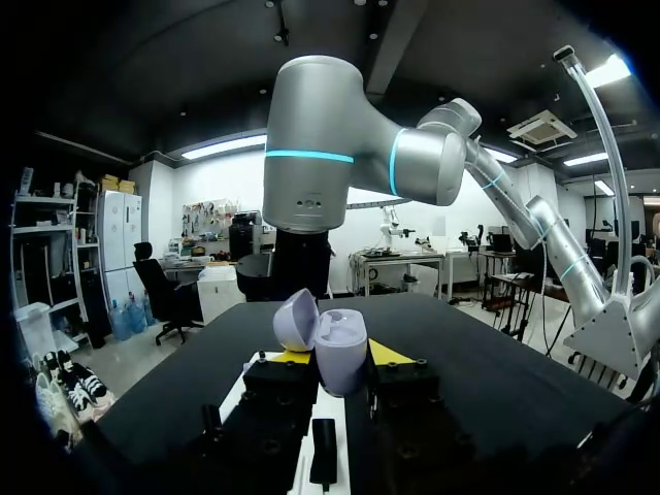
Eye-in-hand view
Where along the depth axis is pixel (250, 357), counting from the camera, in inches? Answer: 13.7 in
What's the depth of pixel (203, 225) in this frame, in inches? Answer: 116.0 in
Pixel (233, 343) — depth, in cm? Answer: 39.6 cm
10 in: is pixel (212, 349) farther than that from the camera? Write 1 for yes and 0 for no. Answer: 1
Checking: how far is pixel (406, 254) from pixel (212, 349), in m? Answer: 2.332 m
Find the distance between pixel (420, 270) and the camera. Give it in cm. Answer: 295.1 cm
